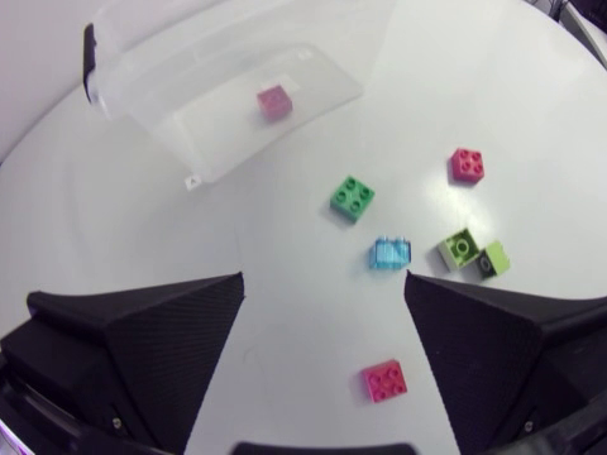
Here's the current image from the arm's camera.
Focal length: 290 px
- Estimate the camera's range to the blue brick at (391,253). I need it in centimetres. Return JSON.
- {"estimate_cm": 23.9}
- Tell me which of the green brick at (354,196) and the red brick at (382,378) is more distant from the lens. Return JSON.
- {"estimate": "green brick"}
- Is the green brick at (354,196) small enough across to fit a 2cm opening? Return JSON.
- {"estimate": false}
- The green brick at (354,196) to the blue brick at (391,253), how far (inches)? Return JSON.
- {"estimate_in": 2.6}
